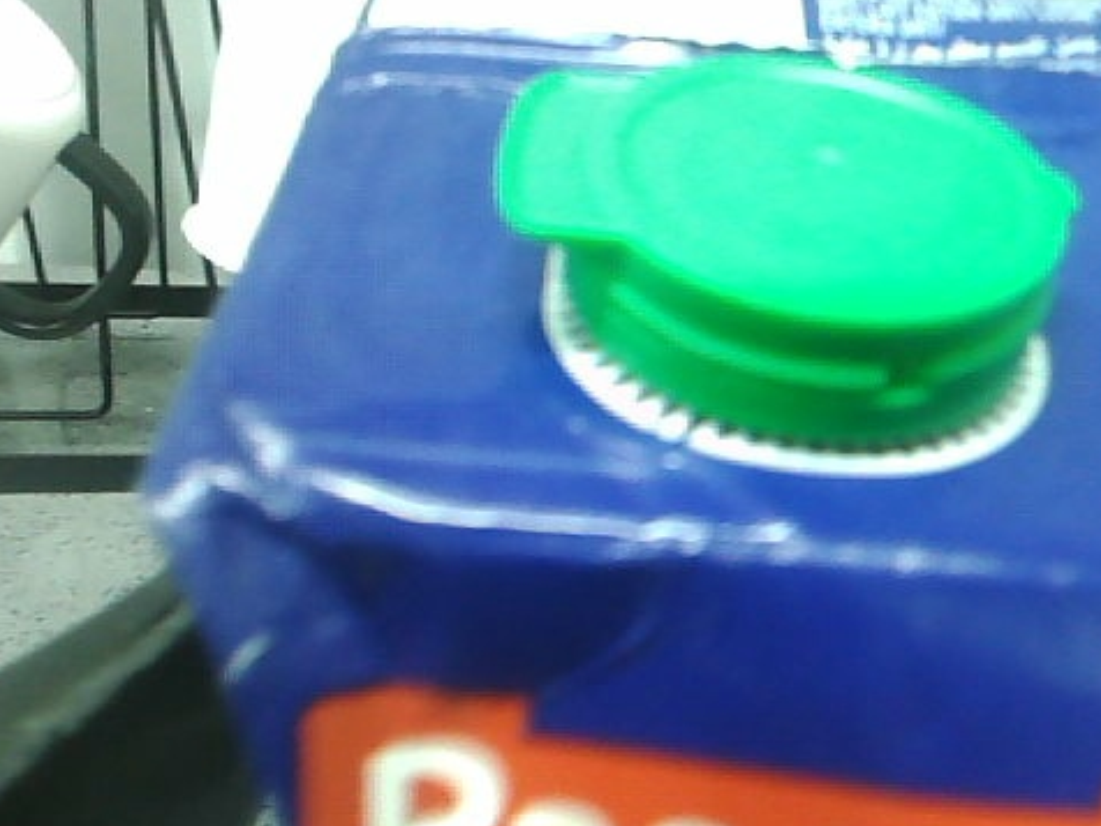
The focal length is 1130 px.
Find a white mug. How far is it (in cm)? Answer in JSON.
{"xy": [12, 82], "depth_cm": 30.0}
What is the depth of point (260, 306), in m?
0.063
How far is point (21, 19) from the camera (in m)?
0.316
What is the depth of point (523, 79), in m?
0.084
